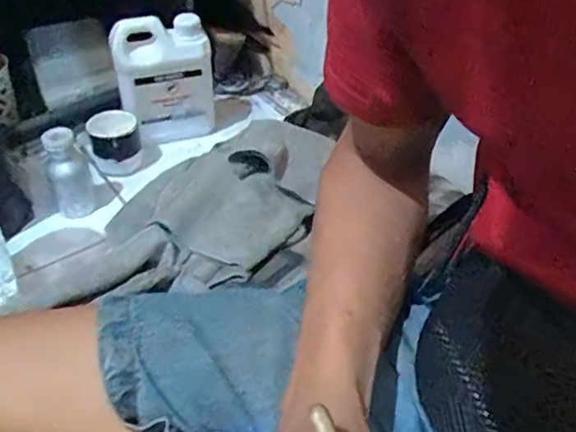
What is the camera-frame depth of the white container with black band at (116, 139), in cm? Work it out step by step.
Opposite edges: (85, 130), (139, 130)
True size parallel to the image plane: about 7.1 cm
Apparent size = 139 - 85 = 54 px
Focal length: about 580 px
Depth = focal length * true size / apparent size = 580 * 7.1 / 54 = 76.3 cm
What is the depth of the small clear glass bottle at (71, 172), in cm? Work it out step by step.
Opposite edges: (54, 127), (83, 217)
True size parallel to the image plane: about 11.1 cm
Apparent size = sqrt((83 - 54)^2 + (217 - 127)^2) = 95 px
Depth = focal length * true size / apparent size = 580 * 11.1 / 95 = 67.8 cm
